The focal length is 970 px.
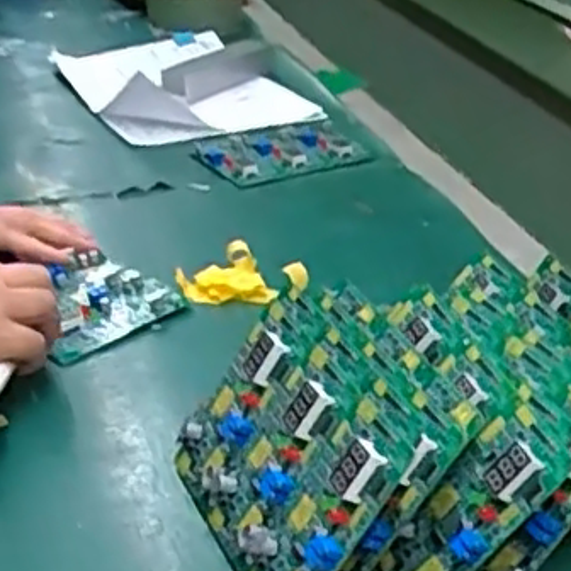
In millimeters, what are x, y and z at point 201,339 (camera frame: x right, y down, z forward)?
(-54, 36, 640)

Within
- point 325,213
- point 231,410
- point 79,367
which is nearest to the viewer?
point 231,410

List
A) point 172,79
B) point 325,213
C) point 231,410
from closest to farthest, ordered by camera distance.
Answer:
1. point 231,410
2. point 325,213
3. point 172,79

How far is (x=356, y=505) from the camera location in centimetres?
39.9

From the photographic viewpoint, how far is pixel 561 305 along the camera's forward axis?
1.696 ft

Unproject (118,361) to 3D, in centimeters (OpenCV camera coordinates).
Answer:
(-10.5, 4.9, 62.4)

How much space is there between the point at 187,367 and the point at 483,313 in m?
0.193

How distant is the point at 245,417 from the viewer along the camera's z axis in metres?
0.481

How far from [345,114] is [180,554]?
25.18 inches

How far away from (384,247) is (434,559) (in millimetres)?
400

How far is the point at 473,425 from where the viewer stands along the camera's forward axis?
16.78 inches

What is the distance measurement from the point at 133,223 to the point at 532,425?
0.477 m

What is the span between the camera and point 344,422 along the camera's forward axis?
426mm

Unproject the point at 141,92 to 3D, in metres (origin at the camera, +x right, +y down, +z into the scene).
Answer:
(-0.128, -0.172, 0.934)

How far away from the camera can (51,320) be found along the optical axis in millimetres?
571

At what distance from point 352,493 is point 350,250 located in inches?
16.35

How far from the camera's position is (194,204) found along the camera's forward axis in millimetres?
842

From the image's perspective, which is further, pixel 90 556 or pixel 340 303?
pixel 340 303

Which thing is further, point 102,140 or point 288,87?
point 288,87

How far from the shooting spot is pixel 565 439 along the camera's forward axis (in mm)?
414

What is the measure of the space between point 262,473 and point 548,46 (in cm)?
124.2

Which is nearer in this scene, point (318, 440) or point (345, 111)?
point (318, 440)

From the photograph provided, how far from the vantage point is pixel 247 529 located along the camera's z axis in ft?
1.453
